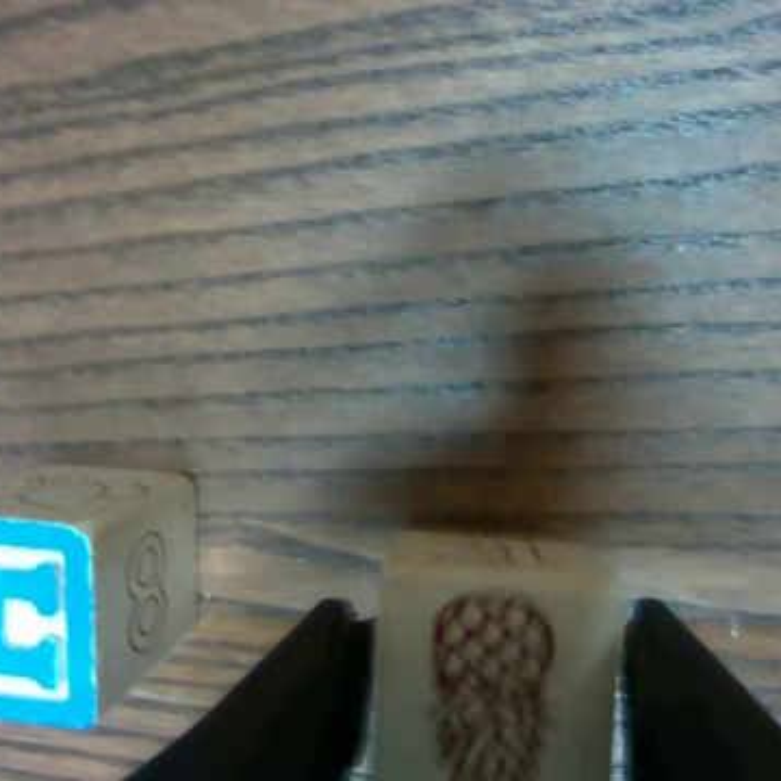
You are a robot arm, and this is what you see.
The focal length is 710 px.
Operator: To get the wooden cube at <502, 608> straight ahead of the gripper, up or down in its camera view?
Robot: up
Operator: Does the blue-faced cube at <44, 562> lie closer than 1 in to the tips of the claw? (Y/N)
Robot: N.
